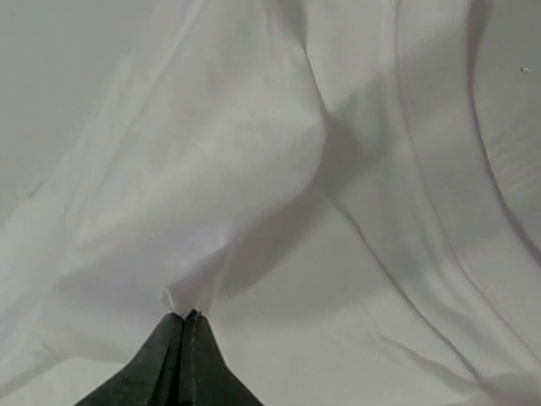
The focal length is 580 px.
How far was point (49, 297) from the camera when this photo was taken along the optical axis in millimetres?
345

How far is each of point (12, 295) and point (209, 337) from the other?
1.002 ft

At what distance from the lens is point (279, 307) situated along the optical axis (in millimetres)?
253

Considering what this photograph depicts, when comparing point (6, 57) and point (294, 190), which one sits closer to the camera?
point (294, 190)

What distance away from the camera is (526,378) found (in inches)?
7.87

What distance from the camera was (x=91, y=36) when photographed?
1.005 ft

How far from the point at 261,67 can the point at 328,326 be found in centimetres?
11.0

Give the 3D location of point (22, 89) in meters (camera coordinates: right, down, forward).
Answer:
(-0.151, -0.069, 0.347)

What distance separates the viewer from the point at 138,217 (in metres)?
0.287

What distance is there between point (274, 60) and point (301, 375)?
0.436ft

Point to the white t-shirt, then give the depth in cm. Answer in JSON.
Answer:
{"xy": [209, 172], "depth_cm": 26.0}

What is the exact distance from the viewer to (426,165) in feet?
0.702

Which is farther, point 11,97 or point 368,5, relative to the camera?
point 11,97

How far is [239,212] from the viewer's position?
0.839ft

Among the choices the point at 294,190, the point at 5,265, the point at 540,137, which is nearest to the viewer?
the point at 540,137

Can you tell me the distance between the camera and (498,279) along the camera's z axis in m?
0.204

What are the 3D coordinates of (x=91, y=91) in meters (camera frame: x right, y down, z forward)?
(-0.096, -0.060, 0.310)

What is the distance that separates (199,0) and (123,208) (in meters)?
0.105
